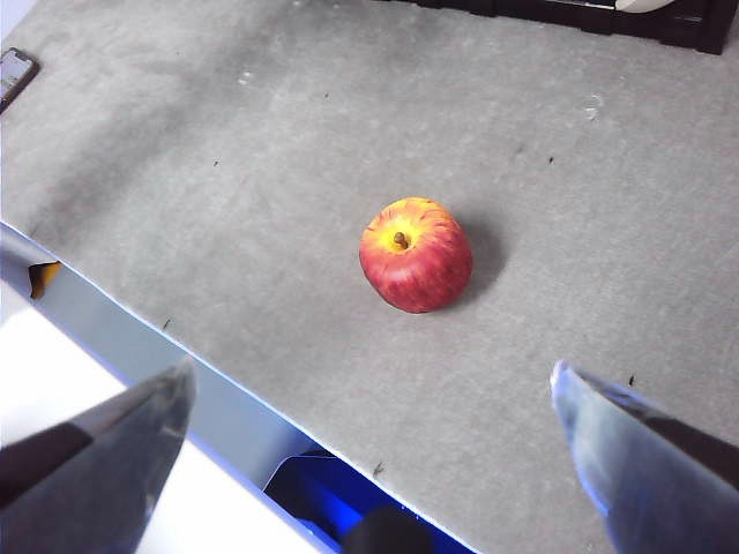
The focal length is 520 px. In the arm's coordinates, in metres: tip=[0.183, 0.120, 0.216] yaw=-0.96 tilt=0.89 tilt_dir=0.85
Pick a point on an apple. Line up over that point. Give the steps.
Apple: at (416, 253)
Spot straight below the gripper: (473, 477)
Error right in the picture ≈ -0.017 m
Error up in the picture ≈ 0.118 m
Picture right, in the arm's axes = (cos(yaw), sin(yaw)) = (cos(-0.96), sin(-0.96)) = (0.574, -0.819)
Picture up, in the arm's axes = (-sin(yaw), cos(yaw)) = (0.819, 0.574)
Move = error right × picture right + error up × picture up = -0.017 × (0.574, -0.819) + 0.118 × (0.819, 0.574) = (0.087, 0.082) m
New position = tip + move = (0.183, 0.120) + (0.087, 0.082) = (0.270, 0.202) m
Distance to move = √(0.087² + 0.082²) = 0.120 m
Lined up to begin with (within 0.02 m)? 0.120 ≥ 0.02, so no
